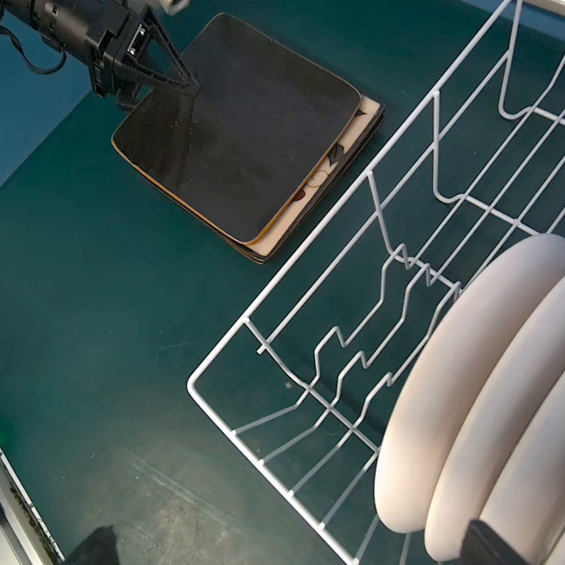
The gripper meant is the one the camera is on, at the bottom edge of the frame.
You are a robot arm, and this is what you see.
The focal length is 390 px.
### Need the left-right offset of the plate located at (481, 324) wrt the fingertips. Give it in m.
0.095 metres to the right.

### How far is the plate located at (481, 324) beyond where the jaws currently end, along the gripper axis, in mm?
99 millimetres.

